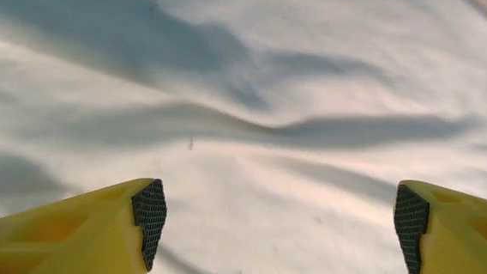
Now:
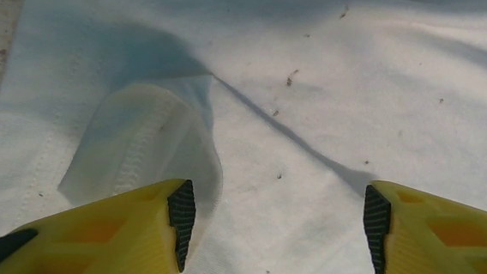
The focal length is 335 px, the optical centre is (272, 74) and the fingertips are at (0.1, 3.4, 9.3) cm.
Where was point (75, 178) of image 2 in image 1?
out of view
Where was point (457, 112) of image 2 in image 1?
[337, 230]
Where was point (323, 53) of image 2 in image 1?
[182, 175]
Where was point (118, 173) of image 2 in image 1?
out of view
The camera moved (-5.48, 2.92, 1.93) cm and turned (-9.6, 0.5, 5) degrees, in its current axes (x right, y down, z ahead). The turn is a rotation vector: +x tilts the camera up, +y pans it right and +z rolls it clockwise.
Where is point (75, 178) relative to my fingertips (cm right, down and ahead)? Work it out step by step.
Match in image 1: out of view, so can't triangulate
Estimated depth ≈ 10.5 cm
Right of the camera = (x − centre x) × depth ÷ focal length = (75 − 272) × 10.5 ÷ 335 = -6.2 cm
Down from the camera = (y − centre y) × depth ÷ focal length = (178 − 74) × 10.5 ÷ 335 = 3.3 cm
From the fingertips = (right, down, depth) − fingertips = (-6.2, 3.3, 10.5) − (0.1, 3.4, 9.3) = (-6.3, -0.1, 1.2) cm
Between the fingers? no
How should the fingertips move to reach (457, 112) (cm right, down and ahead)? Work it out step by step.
Match in image 1: (337, 230)
Lens distortion: small
With the camera's turn undone = (337, 230) rotated by (9.6, -0.5, -5) degrees = (340, 160)
Shift in x = 340 − 457 = -117 px
Pixels from centre = 340 − 272 = 68 px
Depth = (focal length × move right − pixels from centre × move ahead) ÷ shift = (335 × (-5.48) − 68 × 1.93) ÷ (-117) = (-1835.8 − 131.24) ÷ (-117) = -1967.04 ÷ (-117) = 16.8 cm
Right of the camera = (x − centre x) × depth ÷ focal length = (457 − 272) × 16.8 ÷ 335 = 9.3 cm
Down from the camera = (y − centre y) × depth ÷ focal length = (112 − 74) × 16.8 ÷ 335 = 1.9 cm
From the fingertips = (right, down, depth) − fingertips = (9.3, 1.9, 16.8) − (0.1, 3.4, 9.3) = (9.2, -1.5, 7.5) cm
Between the fingers? no
